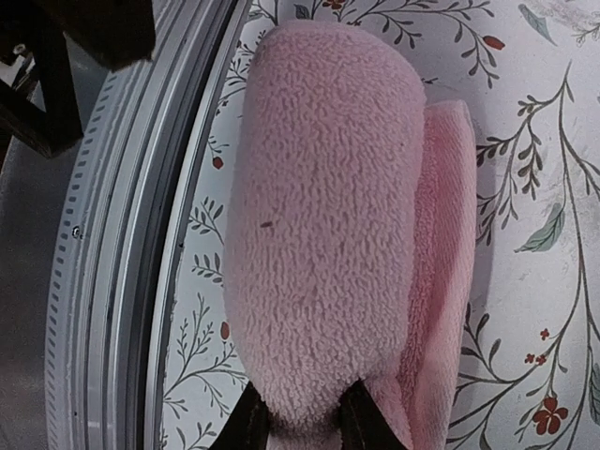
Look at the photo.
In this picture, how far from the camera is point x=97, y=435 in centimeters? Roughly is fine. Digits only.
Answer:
17
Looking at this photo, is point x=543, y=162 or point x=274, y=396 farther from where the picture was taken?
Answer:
point x=543, y=162
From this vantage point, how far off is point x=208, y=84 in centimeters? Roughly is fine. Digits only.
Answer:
19
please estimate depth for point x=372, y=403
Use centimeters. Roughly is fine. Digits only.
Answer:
7
